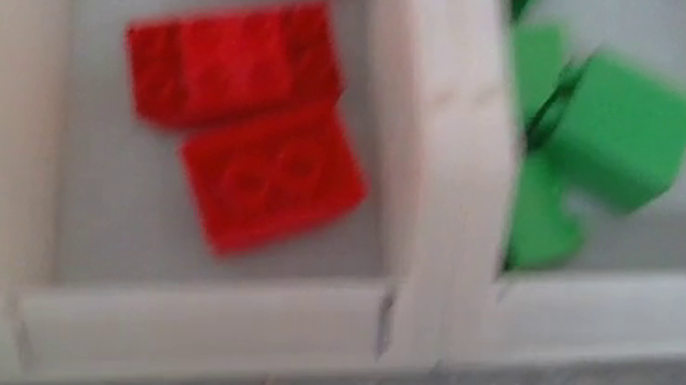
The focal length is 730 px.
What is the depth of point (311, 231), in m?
0.232
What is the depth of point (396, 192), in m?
0.207
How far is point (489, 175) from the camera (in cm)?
16.4
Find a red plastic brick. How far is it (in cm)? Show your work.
Position in the image: (272, 177)
Edges: (198, 199), (351, 153)
Size in pixels = √((351 - 198)² + (199 - 153)²) = 160 px
Physical size ≈ 4.7 cm
Distance from the camera = focal length × physical size / size in pixels = 730 × 4.7 / 160 = 21.4 cm
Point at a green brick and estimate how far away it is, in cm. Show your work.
Position in the image: (620, 144)
Edges: (595, 193), (653, 77)
Size in pixels = √((653 - 595)² + (193 - 77)²) = 130 px
Physical size ≈ 3.9 cm
Distance from the camera = focal length × physical size / size in pixels = 730 × 3.9 / 130 = 21.9 cm
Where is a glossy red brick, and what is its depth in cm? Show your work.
Position in the image: (153, 41)
Edges: (151, 21), (163, 128)
Size in pixels = √((163 - 151)² + (128 - 21)²) = 108 px
Physical size ≈ 3.3 cm
Distance from the camera = focal length × physical size / size in pixels = 730 × 3.3 / 108 = 22.3 cm
